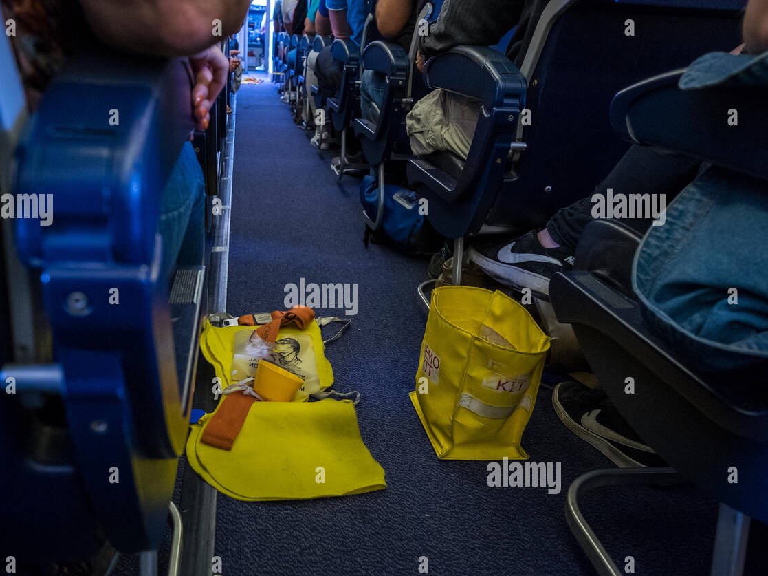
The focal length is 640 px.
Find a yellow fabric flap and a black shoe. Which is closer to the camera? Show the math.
Yellow fabric flap: at (291, 453), depth ≈ 101.5 cm
Black shoe: at (601, 425), depth ≈ 112.8 cm
Comparison: 101.5 < 112.8
Closer: yellow fabric flap
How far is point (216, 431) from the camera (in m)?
1.023
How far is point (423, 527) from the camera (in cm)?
93.3
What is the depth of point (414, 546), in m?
0.904
